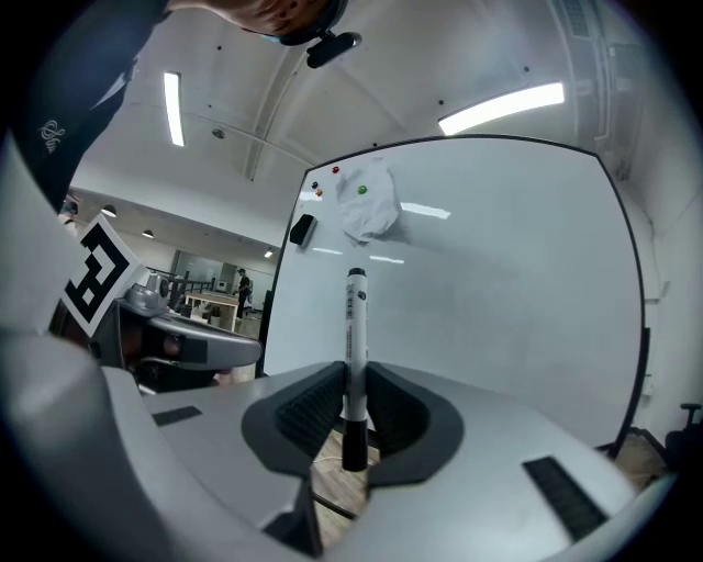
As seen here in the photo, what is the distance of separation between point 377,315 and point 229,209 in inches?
151.56

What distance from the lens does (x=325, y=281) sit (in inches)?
19.39

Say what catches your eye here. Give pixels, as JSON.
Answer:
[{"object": "ceiling strip light", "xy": [505, 107]}]

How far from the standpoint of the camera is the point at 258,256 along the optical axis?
4.532 meters

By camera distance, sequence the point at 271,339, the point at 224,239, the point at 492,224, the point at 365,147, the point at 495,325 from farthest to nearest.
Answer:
1. the point at 224,239
2. the point at 365,147
3. the point at 271,339
4. the point at 492,224
5. the point at 495,325

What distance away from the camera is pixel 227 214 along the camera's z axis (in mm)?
2781

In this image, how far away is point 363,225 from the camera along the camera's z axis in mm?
466

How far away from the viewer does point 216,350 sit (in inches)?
4.12

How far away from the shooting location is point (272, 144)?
180.6cm

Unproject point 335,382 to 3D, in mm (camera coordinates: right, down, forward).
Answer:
(-11, 65, 96)

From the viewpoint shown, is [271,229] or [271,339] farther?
[271,229]

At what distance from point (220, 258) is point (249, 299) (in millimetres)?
1488

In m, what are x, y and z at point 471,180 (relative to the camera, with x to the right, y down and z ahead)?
(0.318, -0.269, 0.348)

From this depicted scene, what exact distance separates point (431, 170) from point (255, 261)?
5.166 m

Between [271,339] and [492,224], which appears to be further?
[271,339]

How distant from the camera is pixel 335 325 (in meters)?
0.447

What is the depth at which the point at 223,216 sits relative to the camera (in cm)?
272.6

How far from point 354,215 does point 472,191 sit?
1.116ft
